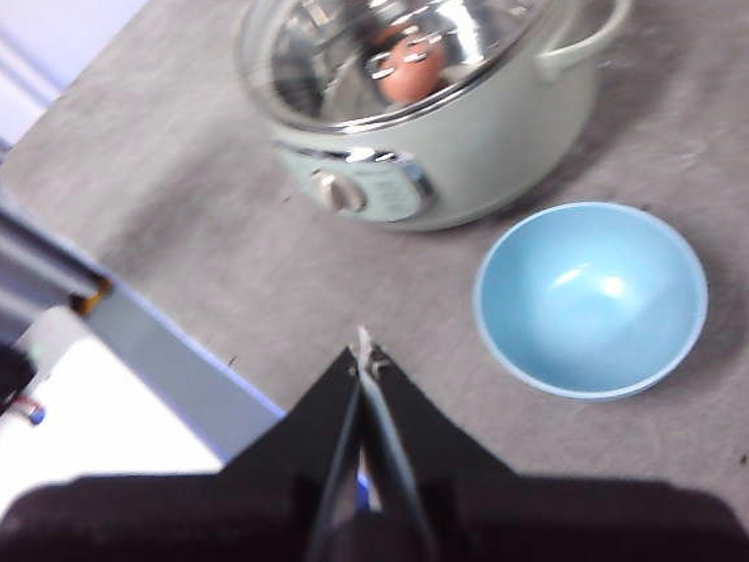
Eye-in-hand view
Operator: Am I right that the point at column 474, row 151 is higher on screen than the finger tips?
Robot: Yes.
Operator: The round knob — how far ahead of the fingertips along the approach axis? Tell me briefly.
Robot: I'd say 26.8 cm.
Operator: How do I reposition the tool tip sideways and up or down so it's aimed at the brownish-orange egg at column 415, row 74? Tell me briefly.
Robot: 3.9 cm right and 3.3 cm up, roughly.
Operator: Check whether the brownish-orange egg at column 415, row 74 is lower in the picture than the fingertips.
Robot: No.
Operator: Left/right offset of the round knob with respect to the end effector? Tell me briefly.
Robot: Something like 1.7 cm left.
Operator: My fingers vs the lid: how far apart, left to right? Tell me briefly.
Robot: About 0.8 cm right, I think.
